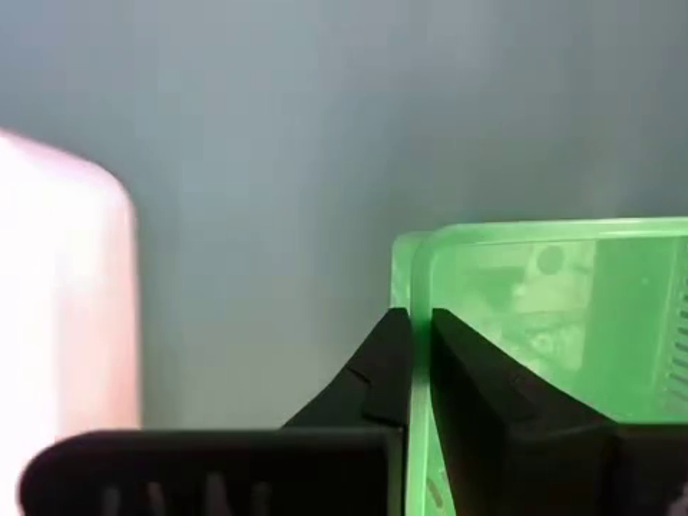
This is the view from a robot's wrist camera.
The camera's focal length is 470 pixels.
For this image, is point x=212, y=369 less than 8.5 cm away from the camera? Answer yes or no. no
Point x=380, y=414 — depth? Give it in centimetres. Reply in plain English. It's about 6.1 cm away.
how far apart point x=123, y=179 and point x=93, y=218
Give it in centimetres. Reply in plain English. 1.8 cm or so.
How much distance separates the camera from point x=93, y=218? Give it in centimetres. Reply in plain English. Its depth is about 18.3 cm.
